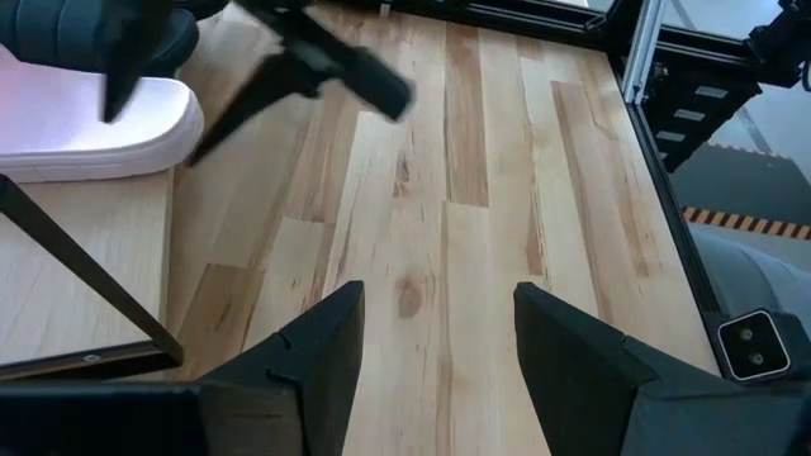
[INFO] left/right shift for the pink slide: 22.7 centimeters to the left
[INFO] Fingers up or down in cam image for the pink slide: up
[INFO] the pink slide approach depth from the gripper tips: 15.8 centimeters
